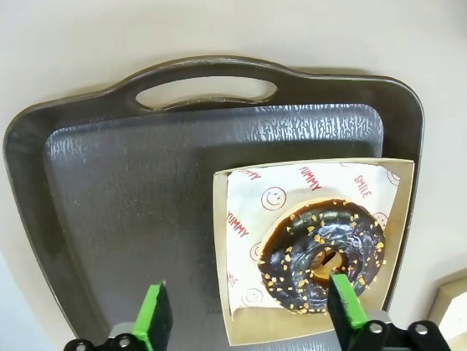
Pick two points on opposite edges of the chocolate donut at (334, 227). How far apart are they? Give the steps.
Real size: about 9.0 cm
Edge pixels: (264, 283), (379, 226)
Size in pixels = sqrt((379 - 264)^2 + (283 - 226)^2) = 128 px
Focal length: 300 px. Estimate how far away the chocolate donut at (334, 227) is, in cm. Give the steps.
Distance from the camera = focal length * real size / size in pixels = 300 * 9.0 / 128 = 21.1 cm
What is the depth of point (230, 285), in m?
0.228
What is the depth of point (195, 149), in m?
0.199
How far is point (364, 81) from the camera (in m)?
0.175
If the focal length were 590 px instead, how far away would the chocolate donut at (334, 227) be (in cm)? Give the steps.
Distance from the camera = focal length * real size / size in pixels = 590 * 9.0 / 128 = 41.5 cm
